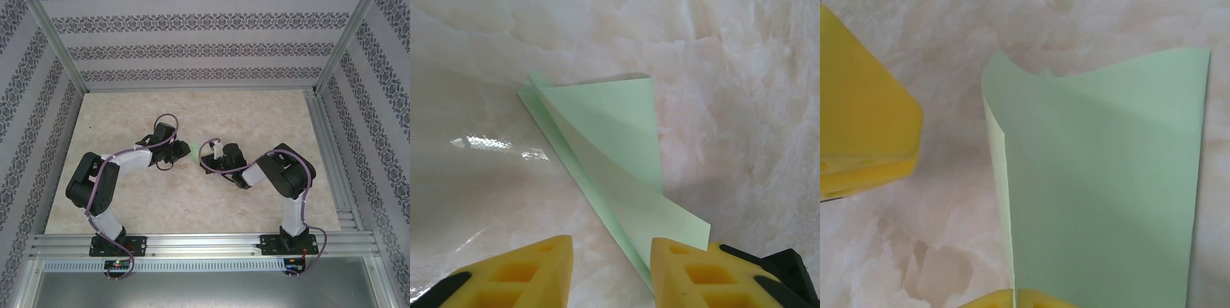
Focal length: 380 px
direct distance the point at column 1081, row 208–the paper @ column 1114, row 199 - 0.011 m
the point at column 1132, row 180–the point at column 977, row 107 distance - 0.096 m
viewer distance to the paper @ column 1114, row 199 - 0.123 m
